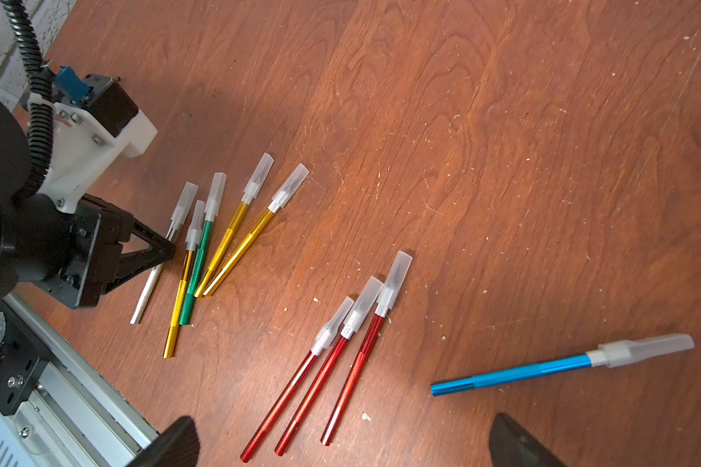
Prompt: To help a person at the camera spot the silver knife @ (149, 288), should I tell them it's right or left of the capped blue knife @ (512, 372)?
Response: Left

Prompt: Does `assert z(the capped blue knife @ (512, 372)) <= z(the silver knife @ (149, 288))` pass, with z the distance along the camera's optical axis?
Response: Yes

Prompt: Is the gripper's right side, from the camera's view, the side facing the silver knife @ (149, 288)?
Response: No

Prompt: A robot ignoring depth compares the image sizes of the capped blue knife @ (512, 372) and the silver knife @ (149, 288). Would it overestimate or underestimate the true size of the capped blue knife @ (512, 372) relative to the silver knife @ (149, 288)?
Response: Overestimate

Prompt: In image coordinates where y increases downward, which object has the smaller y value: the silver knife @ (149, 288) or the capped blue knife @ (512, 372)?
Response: The silver knife

